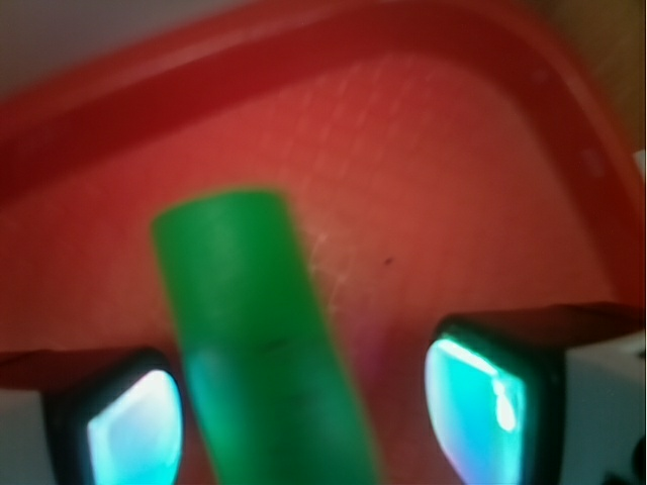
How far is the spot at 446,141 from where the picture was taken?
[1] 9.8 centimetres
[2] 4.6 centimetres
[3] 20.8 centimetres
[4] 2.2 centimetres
1

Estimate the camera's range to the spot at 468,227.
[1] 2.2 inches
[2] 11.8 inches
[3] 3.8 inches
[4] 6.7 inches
3

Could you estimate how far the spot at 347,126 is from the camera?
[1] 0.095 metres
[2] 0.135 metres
1

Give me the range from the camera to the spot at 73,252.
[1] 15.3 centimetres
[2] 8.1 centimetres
2

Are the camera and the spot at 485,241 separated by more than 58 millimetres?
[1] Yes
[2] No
1

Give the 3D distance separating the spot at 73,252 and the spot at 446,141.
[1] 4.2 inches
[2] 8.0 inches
1

